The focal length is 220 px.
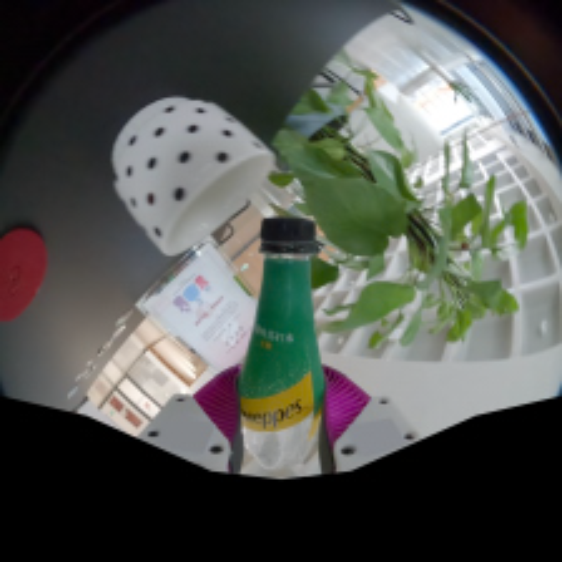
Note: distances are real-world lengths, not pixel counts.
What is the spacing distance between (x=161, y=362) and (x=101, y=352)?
636.3 cm

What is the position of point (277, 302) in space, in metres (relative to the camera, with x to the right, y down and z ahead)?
(-0.002, 0.010, 0.103)

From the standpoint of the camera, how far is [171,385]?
5.515 meters

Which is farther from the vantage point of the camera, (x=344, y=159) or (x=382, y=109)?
(x=344, y=159)

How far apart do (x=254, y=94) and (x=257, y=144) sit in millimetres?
108

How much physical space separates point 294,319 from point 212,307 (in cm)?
46.6

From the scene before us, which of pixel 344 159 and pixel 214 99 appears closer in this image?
pixel 214 99

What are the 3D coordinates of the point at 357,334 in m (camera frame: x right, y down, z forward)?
(1.515, 1.086, 4.097)

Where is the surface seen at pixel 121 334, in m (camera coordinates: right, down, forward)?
(-0.482, 0.165, 0.515)

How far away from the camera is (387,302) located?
461 millimetres

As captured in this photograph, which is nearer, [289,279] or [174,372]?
[289,279]

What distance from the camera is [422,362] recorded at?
222.9 centimetres

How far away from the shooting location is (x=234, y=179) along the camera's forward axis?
10.8 cm

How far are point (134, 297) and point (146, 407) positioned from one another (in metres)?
6.954

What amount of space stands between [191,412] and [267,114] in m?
0.281

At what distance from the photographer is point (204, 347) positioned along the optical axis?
1.729 feet

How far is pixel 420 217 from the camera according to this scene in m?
0.570

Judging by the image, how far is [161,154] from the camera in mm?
79

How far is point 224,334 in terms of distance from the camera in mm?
556

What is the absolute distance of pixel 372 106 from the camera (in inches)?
14.90

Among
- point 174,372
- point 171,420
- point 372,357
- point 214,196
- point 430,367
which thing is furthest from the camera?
point 174,372

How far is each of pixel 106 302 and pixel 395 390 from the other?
9.682ft

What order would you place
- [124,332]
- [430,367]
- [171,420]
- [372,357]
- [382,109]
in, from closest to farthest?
[171,420]
[382,109]
[124,332]
[430,367]
[372,357]
